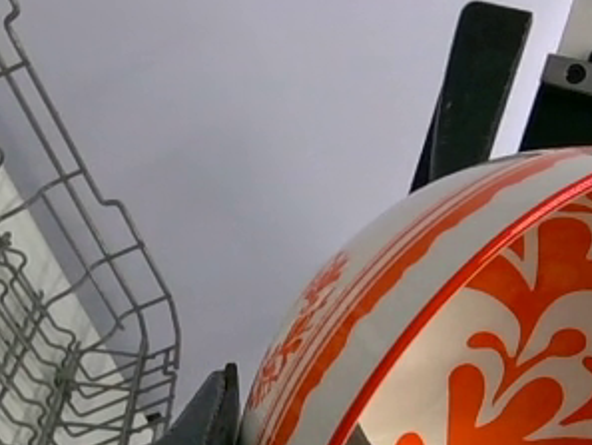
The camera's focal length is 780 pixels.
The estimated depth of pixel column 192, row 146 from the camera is 772 mm.
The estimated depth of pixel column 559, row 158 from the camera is 115 mm.
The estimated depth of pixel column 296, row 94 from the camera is 762 mm.
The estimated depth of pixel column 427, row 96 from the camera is 770 mm.
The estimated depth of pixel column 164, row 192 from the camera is 785 mm.
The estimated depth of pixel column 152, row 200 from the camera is 787 mm.
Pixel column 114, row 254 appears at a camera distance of 752 mm.
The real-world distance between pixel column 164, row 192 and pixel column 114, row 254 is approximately 81 mm.
